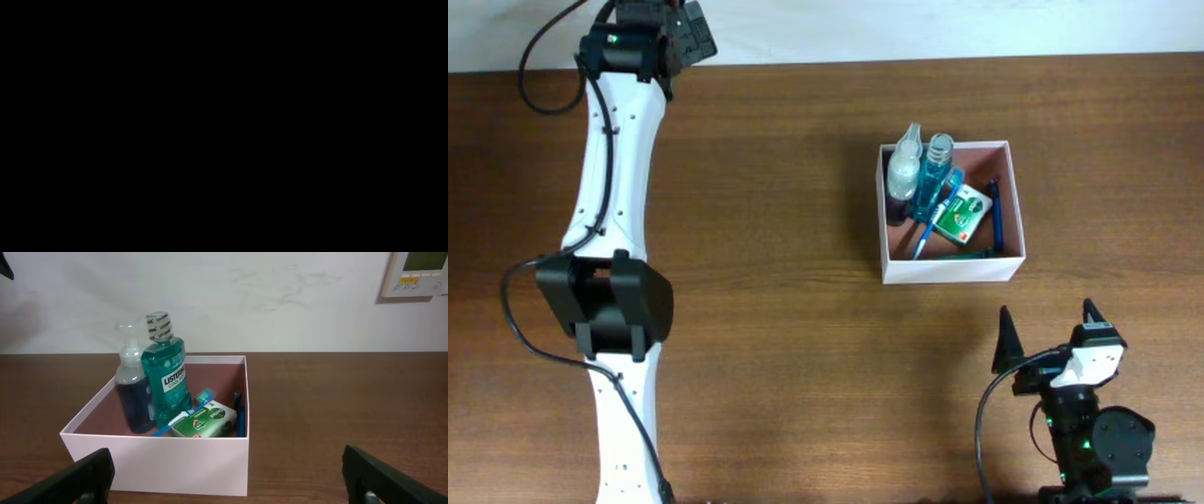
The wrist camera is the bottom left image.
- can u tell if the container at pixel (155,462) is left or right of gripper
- Left, no doubt.
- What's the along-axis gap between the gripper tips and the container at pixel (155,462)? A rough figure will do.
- 11 cm forward.
